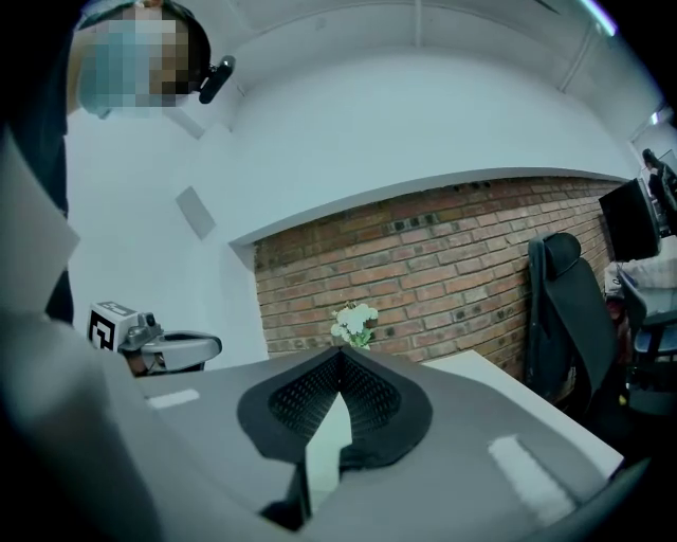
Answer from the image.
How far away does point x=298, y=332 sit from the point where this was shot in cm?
67.0 cm
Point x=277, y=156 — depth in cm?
63.7 cm
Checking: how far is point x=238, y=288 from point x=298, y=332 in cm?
34.6 cm
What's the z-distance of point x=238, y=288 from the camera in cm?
65.7 cm
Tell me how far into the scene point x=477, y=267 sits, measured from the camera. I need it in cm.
52.9 cm
